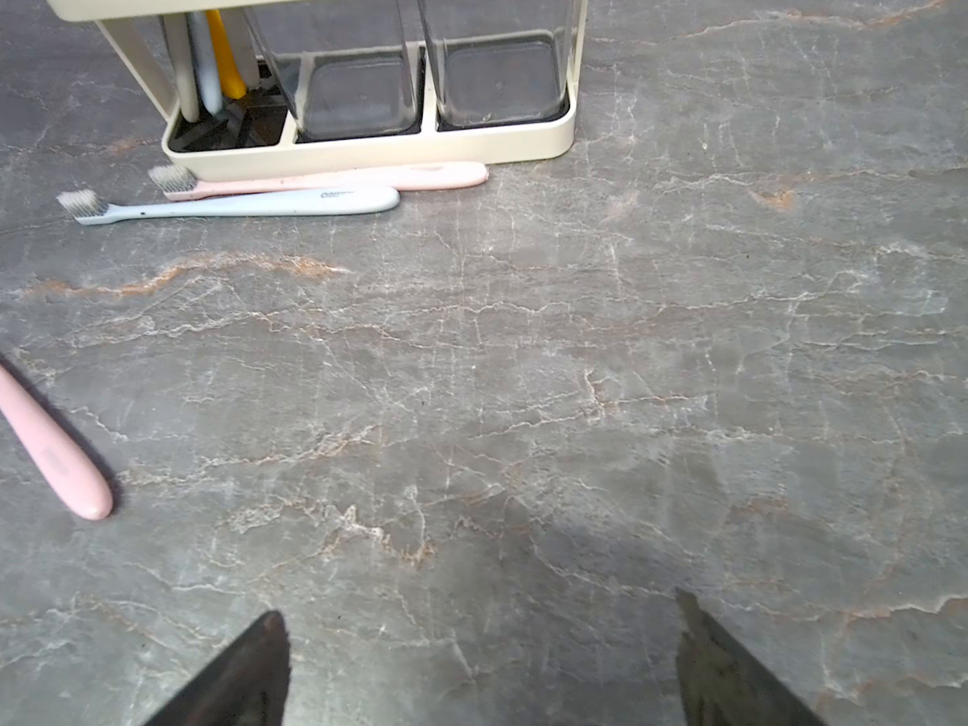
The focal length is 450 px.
**What is the lateral distance, with direction, from the gripper tips to the blue toothbrush at (236,203)? Round it. Reply in plain English.**
For the fingers to line up with the blue toothbrush at (236,203), the hand should shift 13 centimetres left.

**teleop check: sideways distance from claw to the pink toothbrush at (17,405)? Round it. Reply in plain English.**
Measured sideways from the fingers, the position of the pink toothbrush at (17,405) is 21 centimetres left.

**After a 10 centimetres push forward along its pointing axis, is the end effector still shy of the blue toothbrush at (236,203)? (Y/N)**
Y.

**Guess how far the pink toothbrush at (17,405) is from the lens. Round it. Reply in plain English.**
From the lens, the pink toothbrush at (17,405) is about 20 centimetres away.

